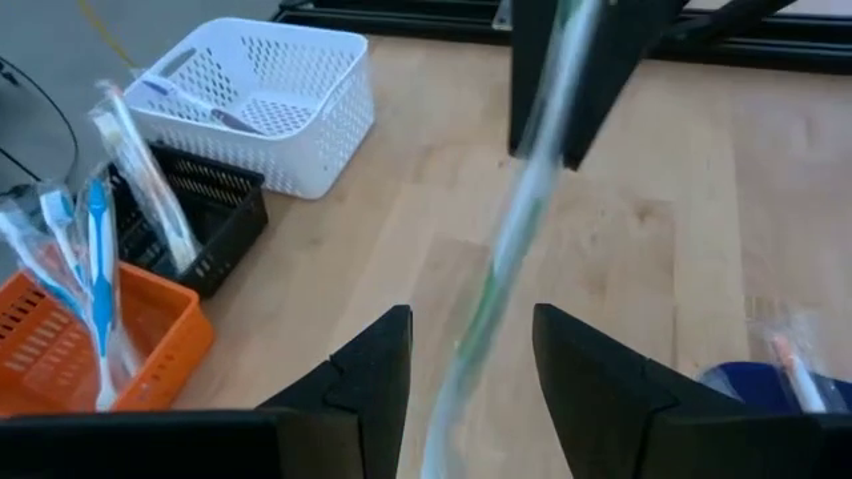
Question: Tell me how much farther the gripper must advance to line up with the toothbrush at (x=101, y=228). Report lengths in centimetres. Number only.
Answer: 19.8

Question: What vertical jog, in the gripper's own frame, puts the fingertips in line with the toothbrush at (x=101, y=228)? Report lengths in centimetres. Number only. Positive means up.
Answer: -4.0

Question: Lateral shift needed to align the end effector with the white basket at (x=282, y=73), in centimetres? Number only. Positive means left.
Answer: +17.2

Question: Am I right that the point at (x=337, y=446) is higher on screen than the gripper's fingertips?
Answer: no

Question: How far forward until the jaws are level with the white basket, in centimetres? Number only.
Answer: 40.7

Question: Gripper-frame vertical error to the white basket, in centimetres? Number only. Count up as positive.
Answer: +7.0

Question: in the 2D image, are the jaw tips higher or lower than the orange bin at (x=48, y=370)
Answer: higher

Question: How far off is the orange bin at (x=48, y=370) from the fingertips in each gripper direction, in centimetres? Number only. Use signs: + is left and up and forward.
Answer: (+30.5, -14.9, +17.9)

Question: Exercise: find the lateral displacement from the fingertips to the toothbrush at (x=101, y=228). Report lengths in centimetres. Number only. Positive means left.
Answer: +24.9

